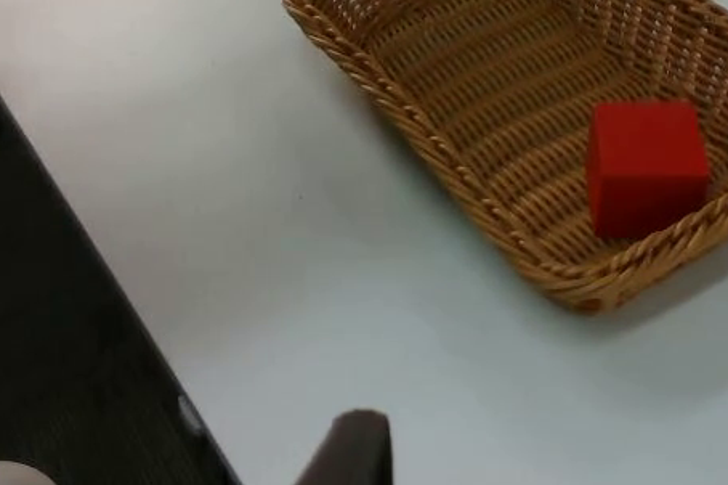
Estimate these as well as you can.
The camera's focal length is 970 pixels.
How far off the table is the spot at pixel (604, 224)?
It's 2.8 cm up.
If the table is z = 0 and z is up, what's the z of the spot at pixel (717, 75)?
It's 4.3 cm up.
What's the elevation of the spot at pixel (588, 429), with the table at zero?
It's 0.0 cm up.
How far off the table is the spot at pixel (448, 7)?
It's 1.5 cm up.
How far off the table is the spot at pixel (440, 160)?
It's 5.3 cm up.
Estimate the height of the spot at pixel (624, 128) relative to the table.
It's 6.4 cm up.
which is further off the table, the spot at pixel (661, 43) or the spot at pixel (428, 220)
It's the spot at pixel (661, 43).
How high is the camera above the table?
The camera is at 38.6 cm.
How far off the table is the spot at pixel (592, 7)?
Its height is 3.0 cm.
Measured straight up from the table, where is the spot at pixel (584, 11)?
Its height is 2.4 cm.
